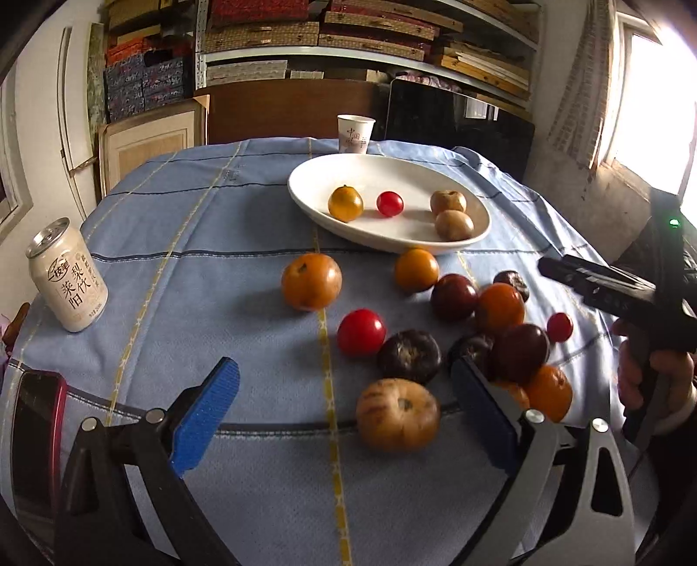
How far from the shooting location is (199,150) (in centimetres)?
49.1

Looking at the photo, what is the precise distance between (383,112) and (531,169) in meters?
1.04

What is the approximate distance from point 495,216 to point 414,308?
0.945ft

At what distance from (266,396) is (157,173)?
491 mm

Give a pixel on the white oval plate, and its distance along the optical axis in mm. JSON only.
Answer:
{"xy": [322, 173], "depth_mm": 355}

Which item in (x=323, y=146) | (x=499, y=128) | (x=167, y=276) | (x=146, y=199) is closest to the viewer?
(x=167, y=276)

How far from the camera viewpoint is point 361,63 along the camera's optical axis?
1.02 m

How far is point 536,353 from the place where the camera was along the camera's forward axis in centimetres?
13.5

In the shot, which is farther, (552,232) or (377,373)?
(552,232)

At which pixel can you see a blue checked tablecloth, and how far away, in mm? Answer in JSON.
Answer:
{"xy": [196, 209], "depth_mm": 305}

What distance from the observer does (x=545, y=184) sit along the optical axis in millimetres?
1243

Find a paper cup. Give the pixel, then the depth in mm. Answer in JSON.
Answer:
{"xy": [355, 132], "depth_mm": 442}

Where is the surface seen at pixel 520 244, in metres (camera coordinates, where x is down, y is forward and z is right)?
(-0.062, 0.330, 0.258)

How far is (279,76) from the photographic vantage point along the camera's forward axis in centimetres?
97.0

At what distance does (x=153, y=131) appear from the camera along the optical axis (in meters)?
0.87

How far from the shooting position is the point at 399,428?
0.12m

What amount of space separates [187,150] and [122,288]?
460 millimetres

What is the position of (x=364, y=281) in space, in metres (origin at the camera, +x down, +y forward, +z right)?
(-0.005, 0.237, 0.018)

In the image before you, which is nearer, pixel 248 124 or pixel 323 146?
pixel 323 146

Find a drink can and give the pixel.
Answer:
[67, 283]

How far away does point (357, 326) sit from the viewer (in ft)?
0.56
